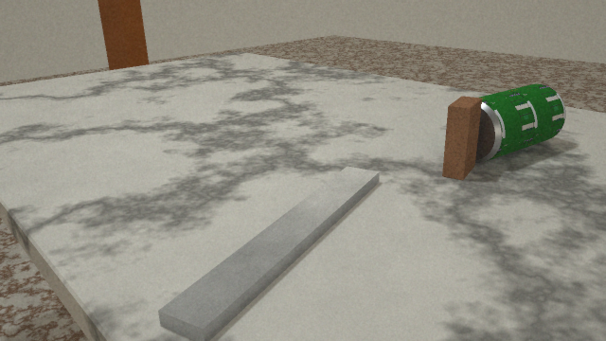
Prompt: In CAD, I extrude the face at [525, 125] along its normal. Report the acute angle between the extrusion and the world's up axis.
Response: 78 degrees

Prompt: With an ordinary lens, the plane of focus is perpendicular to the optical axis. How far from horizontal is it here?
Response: 68 degrees

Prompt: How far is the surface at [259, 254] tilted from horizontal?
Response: 0 degrees

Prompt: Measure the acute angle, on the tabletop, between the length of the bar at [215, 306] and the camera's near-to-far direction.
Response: 31 degrees

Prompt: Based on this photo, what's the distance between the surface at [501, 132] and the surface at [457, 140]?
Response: 0.052 metres

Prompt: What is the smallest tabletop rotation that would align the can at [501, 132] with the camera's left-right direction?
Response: 34 degrees

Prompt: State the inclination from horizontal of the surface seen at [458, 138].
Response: 90 degrees

